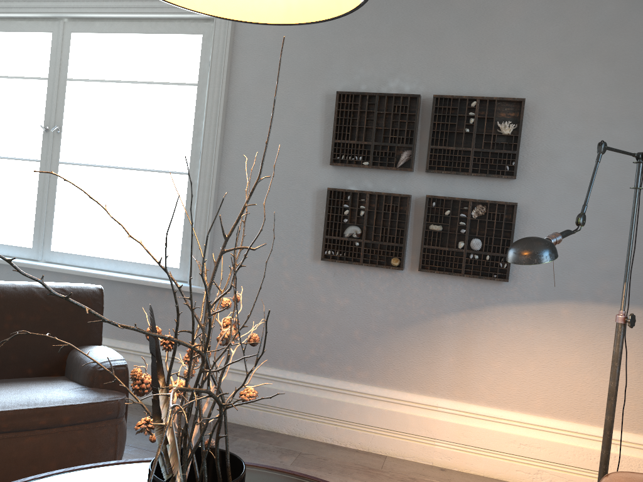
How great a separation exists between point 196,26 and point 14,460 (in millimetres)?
2605

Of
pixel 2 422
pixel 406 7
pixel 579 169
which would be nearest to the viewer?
pixel 2 422

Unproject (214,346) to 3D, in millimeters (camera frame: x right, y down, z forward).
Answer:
(-652, 663, 3393)

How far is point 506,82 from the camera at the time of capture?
9.69ft

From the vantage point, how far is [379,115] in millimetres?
3110

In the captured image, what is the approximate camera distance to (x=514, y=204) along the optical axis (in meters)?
2.86

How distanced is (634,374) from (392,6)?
2.32m

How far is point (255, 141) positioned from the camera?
10.9 ft

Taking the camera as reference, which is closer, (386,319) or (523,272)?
(523,272)

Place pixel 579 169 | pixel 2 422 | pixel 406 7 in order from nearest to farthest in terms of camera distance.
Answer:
pixel 2 422, pixel 579 169, pixel 406 7

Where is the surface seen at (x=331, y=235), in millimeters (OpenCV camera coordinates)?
(56, -13, 3188)

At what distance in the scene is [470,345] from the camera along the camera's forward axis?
2.99m

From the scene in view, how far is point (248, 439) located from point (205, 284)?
2431 mm

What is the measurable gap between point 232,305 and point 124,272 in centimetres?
82

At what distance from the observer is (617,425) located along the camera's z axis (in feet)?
9.20

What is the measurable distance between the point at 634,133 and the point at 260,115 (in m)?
2.02

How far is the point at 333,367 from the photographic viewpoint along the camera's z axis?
319 cm

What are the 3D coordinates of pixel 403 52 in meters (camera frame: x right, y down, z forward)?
(0.46, -1.03, 3.10)

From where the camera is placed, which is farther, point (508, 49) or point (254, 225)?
point (254, 225)

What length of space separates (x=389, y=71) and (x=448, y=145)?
0.53 m

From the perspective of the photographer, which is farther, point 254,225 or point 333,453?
point 254,225

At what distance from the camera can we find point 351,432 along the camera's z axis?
3121mm

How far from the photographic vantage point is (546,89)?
2.90 metres
